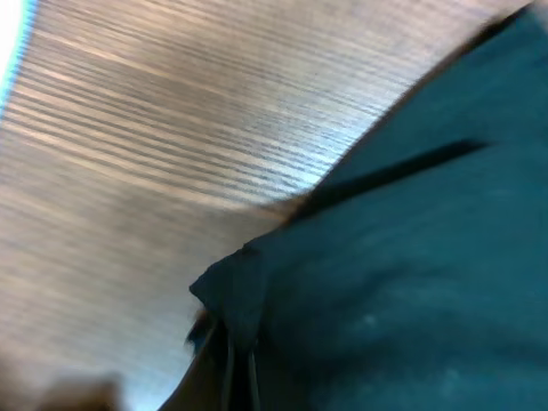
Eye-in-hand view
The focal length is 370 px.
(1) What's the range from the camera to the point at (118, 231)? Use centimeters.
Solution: 15.5
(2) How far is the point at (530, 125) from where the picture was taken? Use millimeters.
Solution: 159
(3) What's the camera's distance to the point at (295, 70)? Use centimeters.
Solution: 15.6
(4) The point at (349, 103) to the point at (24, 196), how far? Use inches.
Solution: 5.7
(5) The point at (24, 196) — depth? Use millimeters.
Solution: 152
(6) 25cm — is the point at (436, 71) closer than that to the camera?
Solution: Yes.
